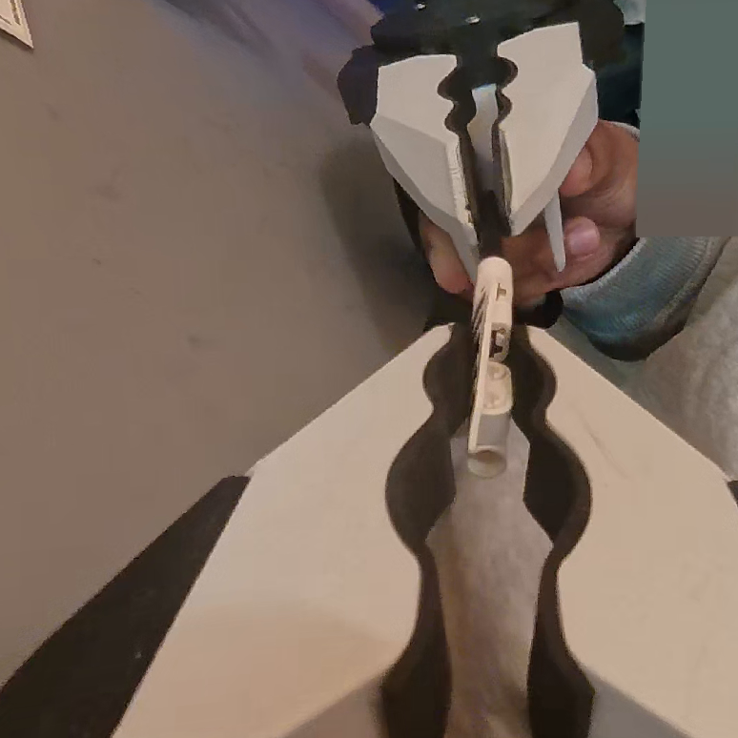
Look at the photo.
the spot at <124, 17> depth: 26.4 cm.
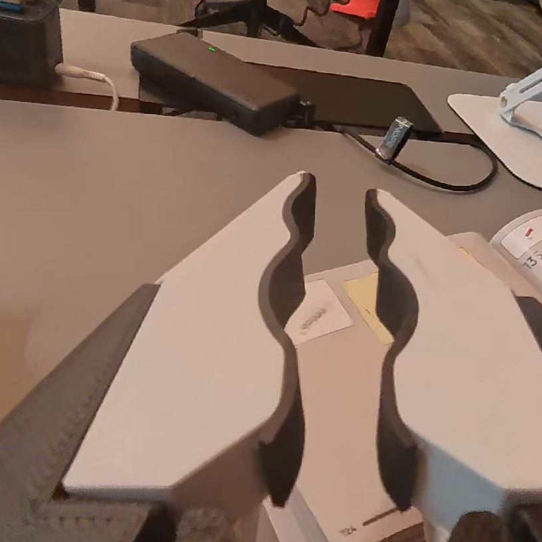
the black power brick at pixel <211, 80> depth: 39.8 cm.
